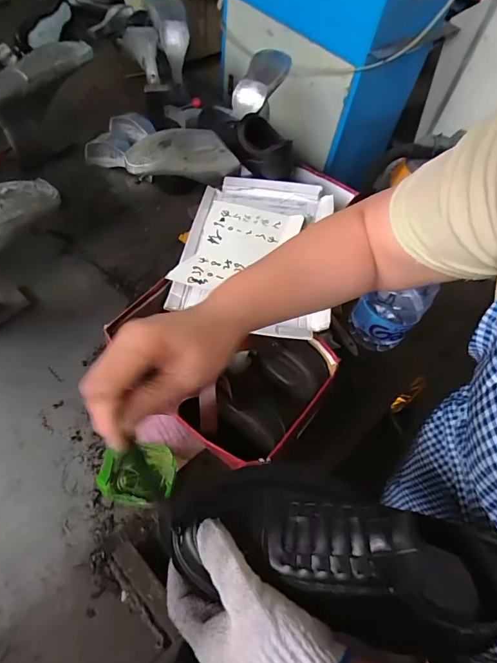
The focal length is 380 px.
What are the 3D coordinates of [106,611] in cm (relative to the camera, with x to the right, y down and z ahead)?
(-17.6, 34.6, 50.2)

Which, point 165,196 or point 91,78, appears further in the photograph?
point 91,78

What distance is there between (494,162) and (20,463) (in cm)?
67.3

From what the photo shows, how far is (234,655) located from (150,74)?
1.226m

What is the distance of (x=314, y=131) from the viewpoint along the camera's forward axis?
1340 millimetres

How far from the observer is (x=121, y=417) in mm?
246

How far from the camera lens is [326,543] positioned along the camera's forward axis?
31.4 centimetres

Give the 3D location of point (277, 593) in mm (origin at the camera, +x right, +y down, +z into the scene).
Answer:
(22, 195, 301)

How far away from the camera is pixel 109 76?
1.138 metres

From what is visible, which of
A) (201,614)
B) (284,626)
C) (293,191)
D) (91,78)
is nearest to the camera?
(284,626)

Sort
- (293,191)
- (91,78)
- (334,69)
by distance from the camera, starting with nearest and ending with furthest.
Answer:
(293,191) → (91,78) → (334,69)

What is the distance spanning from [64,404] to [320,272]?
0.473 meters

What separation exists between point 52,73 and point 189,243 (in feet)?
1.903

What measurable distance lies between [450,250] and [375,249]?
0.258ft

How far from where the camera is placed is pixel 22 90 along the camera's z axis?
83.0 cm

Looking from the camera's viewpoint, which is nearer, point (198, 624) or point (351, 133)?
point (198, 624)

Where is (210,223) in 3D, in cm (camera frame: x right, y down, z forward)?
(-7.0, -19.9, 69.6)

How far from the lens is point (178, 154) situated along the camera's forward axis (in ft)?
2.234

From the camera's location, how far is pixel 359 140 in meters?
1.459

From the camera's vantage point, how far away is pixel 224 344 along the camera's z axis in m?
0.291

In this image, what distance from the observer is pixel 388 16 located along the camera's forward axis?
3.414 feet

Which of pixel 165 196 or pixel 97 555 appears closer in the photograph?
pixel 97 555

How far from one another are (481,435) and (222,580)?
21.7 centimetres
